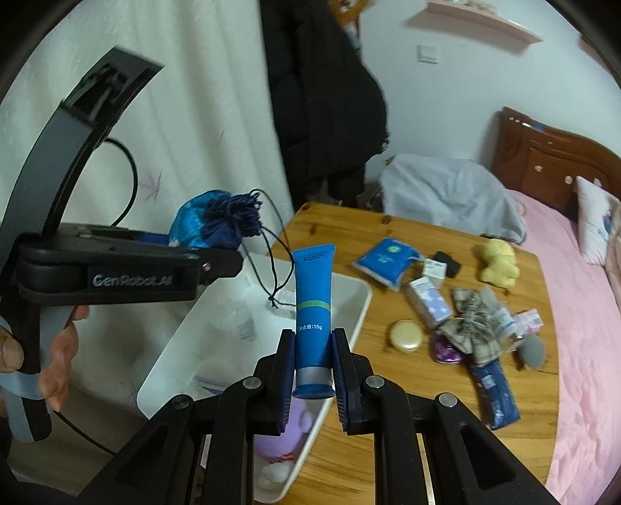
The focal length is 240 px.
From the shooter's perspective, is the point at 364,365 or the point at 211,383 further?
the point at 211,383

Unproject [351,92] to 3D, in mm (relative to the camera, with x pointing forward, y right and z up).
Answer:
(484, 95, 468)

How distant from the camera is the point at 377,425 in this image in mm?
62

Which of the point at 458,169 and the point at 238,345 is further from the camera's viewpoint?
the point at 458,169

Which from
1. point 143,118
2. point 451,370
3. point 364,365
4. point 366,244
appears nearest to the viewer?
point 364,365

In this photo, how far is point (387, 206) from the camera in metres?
0.73

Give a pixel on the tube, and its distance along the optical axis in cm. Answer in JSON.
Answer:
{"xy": [313, 307], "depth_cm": 12.4}

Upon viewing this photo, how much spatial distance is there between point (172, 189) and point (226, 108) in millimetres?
174

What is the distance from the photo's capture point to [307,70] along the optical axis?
0.41m

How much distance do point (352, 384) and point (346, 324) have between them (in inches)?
11.14

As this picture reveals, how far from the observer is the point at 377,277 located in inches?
15.59

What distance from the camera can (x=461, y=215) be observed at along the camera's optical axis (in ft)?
2.23

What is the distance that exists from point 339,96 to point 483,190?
0.57 metres

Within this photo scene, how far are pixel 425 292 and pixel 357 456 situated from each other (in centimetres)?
27.0

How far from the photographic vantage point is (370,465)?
9.12 inches

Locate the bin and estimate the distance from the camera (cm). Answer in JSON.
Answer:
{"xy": [349, 311], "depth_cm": 35.8}

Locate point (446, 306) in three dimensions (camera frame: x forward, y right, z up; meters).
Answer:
(0.334, 0.208, -0.053)

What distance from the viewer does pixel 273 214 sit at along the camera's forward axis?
565 millimetres

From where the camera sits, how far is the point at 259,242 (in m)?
0.52
